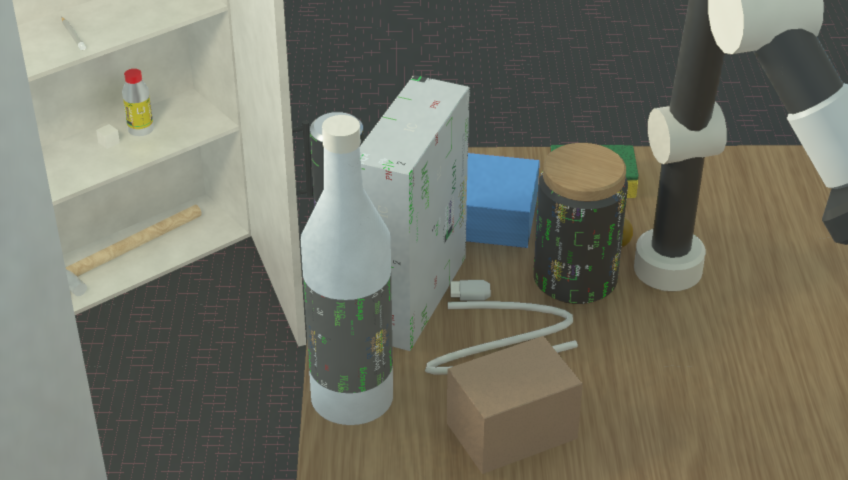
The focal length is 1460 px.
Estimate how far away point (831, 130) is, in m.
0.96
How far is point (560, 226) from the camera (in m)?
1.40
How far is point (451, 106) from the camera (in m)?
1.35
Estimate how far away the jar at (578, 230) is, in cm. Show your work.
Actual span ≈ 15.9 cm
Endpoints: (572, 303), (587, 143)
Apparent span = √((587 − 572)² + (303 − 143)²) = 161 px
Distance from the camera = focal length × actual span ÷ apparent span = 1460 × 15.9 ÷ 161 = 144.2 cm
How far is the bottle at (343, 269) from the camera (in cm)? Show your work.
Actual span ≈ 7.4 cm
Endpoints: (303, 270), (390, 269)
Apparent span = √((390 − 303)² + (270 − 269)²) = 87 px
Distance from the camera = focal length × actual span ÷ apparent span = 1460 × 7.4 ÷ 87 = 124.2 cm
